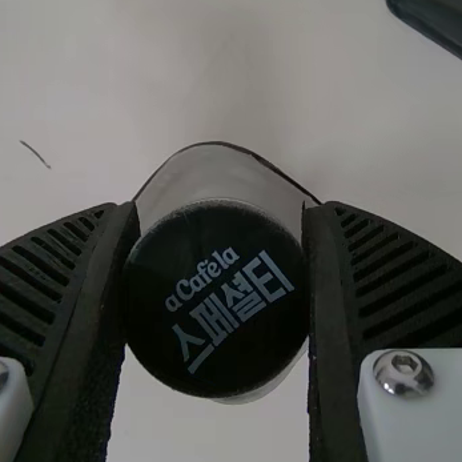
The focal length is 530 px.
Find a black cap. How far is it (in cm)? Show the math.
Pixel: (215, 276)
Edges: (217, 201), (217, 397)
Size in pixels = 397 − 201 = 196 px
True size ≈ 3.9 cm
Depth = focal length × true size / size in pixels = 530 × 3.9 / 196 = 10.5 cm
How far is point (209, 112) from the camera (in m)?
0.296
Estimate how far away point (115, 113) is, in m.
0.293
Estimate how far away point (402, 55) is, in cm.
30.5
